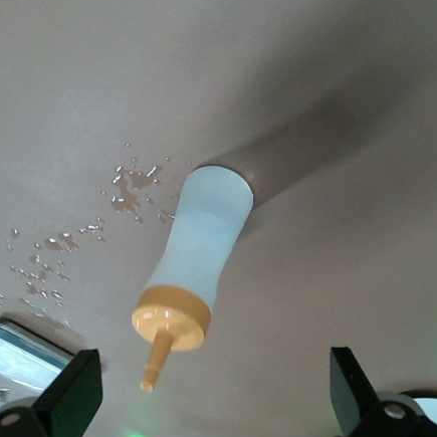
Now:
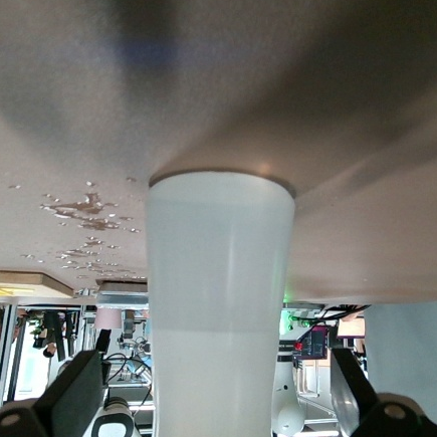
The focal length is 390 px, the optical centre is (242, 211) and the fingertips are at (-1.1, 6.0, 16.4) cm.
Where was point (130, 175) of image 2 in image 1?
[192, 158]
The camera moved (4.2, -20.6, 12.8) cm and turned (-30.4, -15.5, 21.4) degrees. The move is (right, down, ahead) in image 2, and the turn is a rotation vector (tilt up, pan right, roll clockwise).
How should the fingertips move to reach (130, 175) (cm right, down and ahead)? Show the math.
Same point in image 1: (192, 158)
Lens distortion: small
With the camera's turn undone = (192, 158) rotated by (30.4, 15.5, -21.4) degrees = (234, -81)
Shift in y = -81 - 175 = -256 px
Pixels from centre = -81 - 211 = -292 px
Depth = (focal length × move down - pixels from centre × move ahead) / shift = (390 × (-20.6) - (-292) × 12.8) / (-256) = (-8034 - (-3737.6)) / (-256) = -4296.4 / (-256) = 16.8 cm
Right of the camera = (x - centre x) × depth / focal length = (130 - 242) × 16.8 / 390 = -4.8 cm
Down from the camera = (y - centre y) × depth / focal length = (175 - 211) × 16.8 / 390 = -1.6 cm
From the fingertips = (right, down, depth) - fingertips = (-4.8, -1.6, 16.8) - (-1.1, 6.0, 16.4) = (-3.7, -7.6, 0.4) cm
Between the fingers? no
